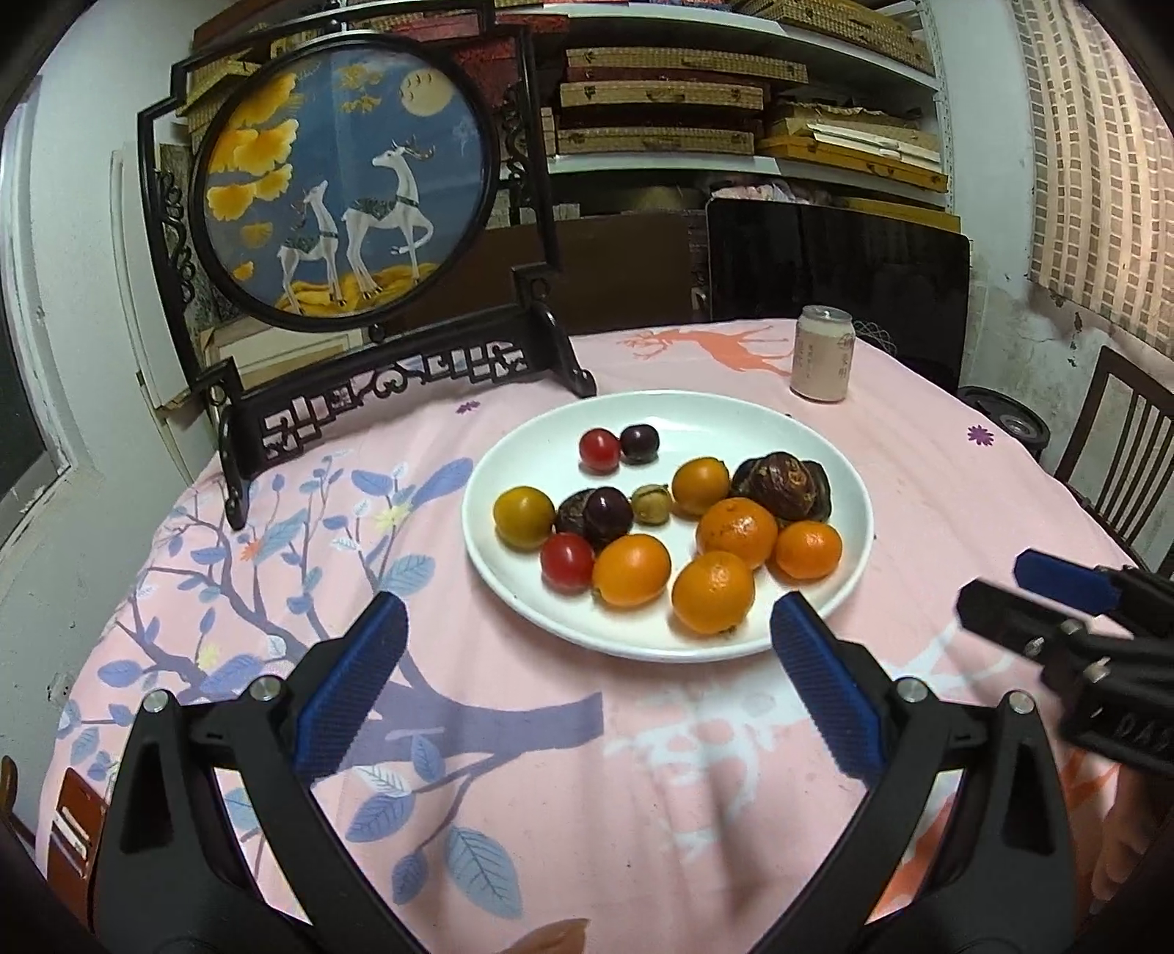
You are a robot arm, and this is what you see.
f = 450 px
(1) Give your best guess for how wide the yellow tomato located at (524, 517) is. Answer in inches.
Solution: About 1.4 inches
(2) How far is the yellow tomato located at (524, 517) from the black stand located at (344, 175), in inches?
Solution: About 13.7 inches
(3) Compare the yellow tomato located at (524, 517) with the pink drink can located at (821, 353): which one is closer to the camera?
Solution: The yellow tomato
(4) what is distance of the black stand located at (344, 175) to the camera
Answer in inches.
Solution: About 11.9 inches
